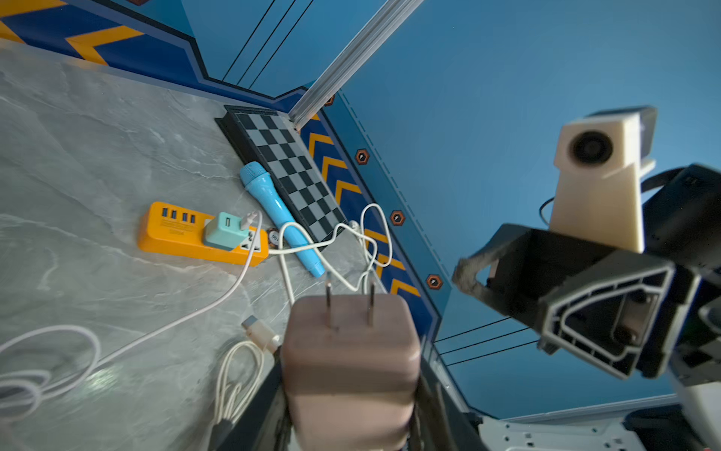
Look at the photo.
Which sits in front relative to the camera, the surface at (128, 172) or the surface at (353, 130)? the surface at (128, 172)
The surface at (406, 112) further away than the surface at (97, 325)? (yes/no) yes
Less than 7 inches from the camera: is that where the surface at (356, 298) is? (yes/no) yes
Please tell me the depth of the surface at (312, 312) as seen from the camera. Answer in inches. 3.3 inches
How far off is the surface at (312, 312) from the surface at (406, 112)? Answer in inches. 26.6 inches
